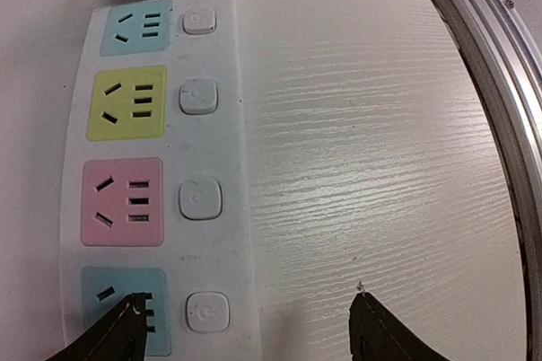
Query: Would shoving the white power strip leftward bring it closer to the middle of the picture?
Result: No.
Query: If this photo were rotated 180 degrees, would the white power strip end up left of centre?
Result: No.
